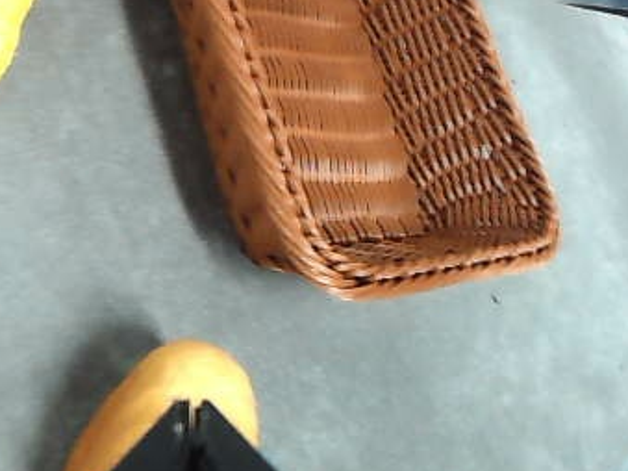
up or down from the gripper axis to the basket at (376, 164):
Down.
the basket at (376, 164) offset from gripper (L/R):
Right: 3.8 inches.
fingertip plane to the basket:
12.5 inches.
